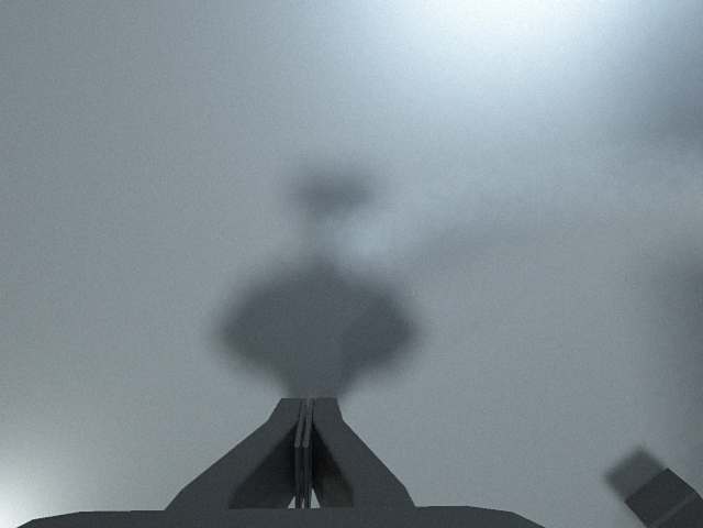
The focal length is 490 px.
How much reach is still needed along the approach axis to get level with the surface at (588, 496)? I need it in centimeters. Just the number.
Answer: 1.7
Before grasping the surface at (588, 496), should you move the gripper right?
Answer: Yes
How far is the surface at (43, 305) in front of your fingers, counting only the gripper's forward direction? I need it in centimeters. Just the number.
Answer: 1.4
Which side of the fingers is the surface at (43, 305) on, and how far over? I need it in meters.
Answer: left: 0.094
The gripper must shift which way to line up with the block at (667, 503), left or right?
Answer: right
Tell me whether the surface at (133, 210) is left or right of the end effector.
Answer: left
